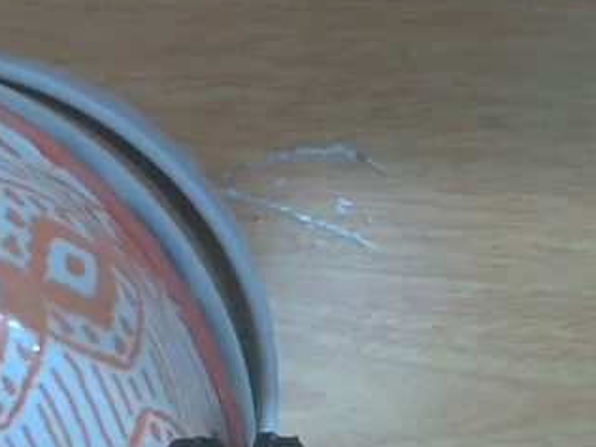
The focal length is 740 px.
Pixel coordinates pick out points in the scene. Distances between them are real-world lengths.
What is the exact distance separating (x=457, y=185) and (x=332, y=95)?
0.037 m

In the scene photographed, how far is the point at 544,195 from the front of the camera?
183 millimetres

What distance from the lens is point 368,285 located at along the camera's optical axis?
0.616 ft

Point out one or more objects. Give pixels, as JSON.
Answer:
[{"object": "pale bowl", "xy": [208, 214]}]

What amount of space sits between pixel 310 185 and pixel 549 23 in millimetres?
66

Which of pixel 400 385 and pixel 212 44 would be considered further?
pixel 400 385

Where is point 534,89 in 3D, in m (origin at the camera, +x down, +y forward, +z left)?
(-0.031, 0.177, -0.054)

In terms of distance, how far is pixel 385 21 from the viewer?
0.171 meters

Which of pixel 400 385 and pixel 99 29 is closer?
pixel 99 29

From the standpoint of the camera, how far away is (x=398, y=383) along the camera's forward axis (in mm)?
195

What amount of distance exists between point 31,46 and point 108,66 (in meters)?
0.019

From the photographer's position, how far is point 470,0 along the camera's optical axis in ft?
0.560

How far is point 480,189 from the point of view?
18.2 cm

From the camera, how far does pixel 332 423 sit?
19.7 cm

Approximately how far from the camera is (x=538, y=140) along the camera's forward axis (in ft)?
0.591

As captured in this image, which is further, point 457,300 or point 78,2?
point 457,300

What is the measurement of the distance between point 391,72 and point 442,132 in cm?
1.9

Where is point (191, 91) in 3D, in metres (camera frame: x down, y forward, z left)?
(-0.031, 0.173, 0.025)
